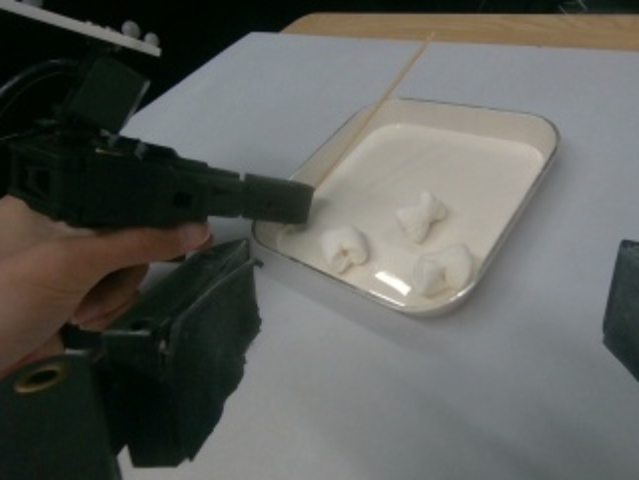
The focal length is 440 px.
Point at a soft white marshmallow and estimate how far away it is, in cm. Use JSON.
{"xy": [344, 251], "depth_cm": 23.8}
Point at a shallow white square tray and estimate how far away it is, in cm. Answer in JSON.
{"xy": [470, 155], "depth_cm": 27.8}
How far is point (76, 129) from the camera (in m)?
0.208
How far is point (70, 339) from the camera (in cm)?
22.7
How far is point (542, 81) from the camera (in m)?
0.313
